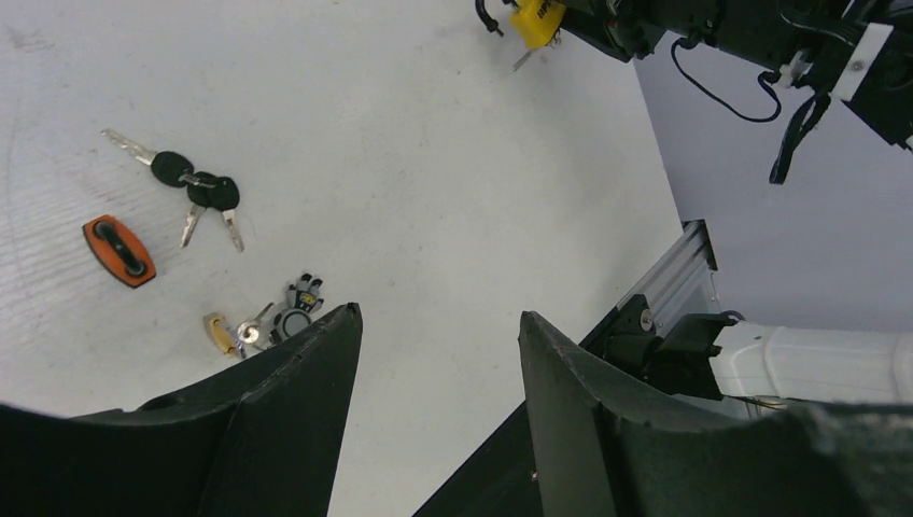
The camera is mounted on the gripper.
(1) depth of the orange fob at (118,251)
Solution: 239 millimetres
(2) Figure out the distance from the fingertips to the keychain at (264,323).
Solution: 242 millimetres
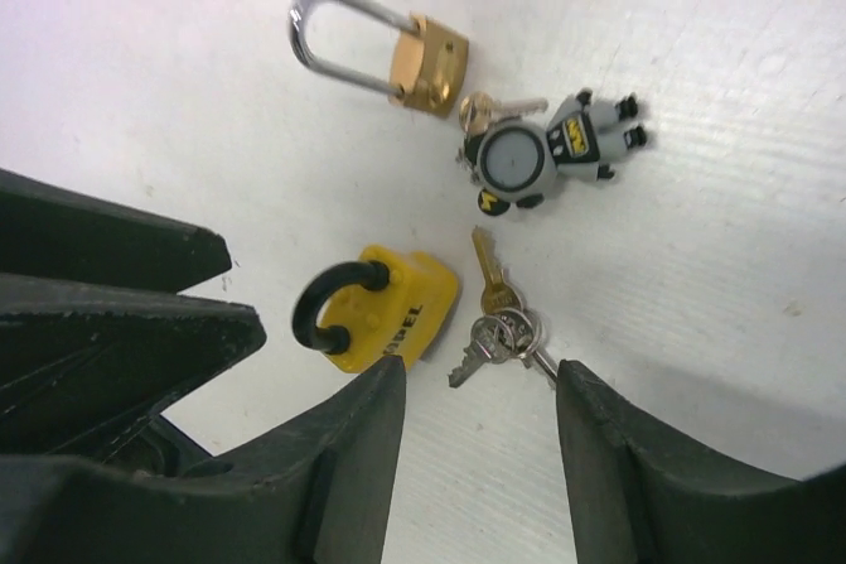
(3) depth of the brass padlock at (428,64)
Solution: 187 millimetres
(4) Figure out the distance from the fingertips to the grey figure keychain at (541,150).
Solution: 74 millimetres
